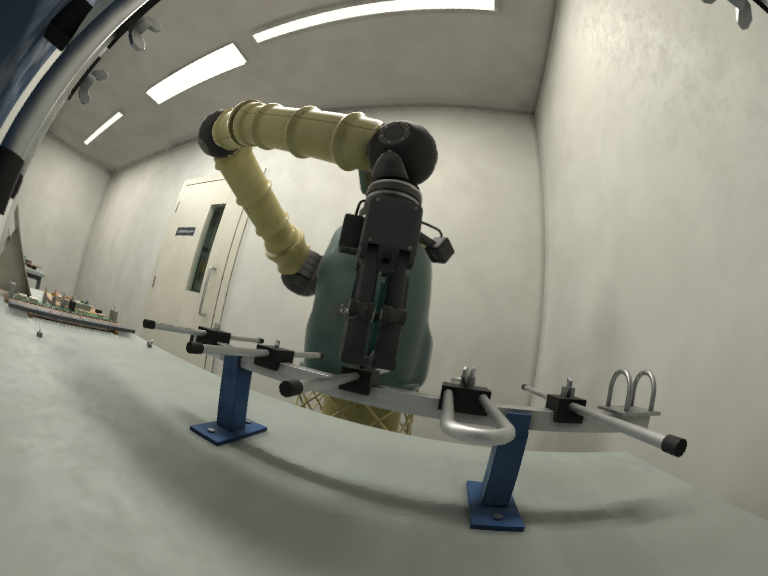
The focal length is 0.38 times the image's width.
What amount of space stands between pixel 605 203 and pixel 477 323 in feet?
2.924

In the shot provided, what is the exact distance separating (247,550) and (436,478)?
0.236 meters

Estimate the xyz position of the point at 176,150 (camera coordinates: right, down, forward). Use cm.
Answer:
(-247.5, -164.0, 257.3)

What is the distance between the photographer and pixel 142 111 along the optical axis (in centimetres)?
188.7

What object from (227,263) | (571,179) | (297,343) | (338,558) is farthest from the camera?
(227,263)

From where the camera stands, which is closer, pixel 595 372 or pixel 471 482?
pixel 471 482

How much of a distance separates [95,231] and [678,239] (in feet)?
18.799

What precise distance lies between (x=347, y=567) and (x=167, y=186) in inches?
138.76

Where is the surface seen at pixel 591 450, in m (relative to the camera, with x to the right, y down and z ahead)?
(0.592, 0.464, 0.588)

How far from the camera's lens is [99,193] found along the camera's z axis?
2968 mm

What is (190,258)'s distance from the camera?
6.626ft

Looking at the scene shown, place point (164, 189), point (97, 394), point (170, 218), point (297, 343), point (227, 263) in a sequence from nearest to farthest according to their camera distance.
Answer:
point (97, 394) < point (297, 343) < point (227, 263) < point (170, 218) < point (164, 189)

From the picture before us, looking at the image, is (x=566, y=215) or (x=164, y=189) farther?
(x=164, y=189)

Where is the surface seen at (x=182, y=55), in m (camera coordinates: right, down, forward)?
(-1.547, -1.785, 1.326)

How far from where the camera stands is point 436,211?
64.75 inches

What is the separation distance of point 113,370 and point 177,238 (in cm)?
235.5

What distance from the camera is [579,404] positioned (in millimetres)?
212

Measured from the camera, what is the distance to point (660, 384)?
0.382m

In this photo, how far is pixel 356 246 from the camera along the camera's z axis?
0.943 feet

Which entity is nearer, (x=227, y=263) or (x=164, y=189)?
(x=227, y=263)

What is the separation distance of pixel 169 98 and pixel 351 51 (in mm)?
1856

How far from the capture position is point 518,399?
4.310ft

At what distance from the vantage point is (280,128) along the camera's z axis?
1.204 ft
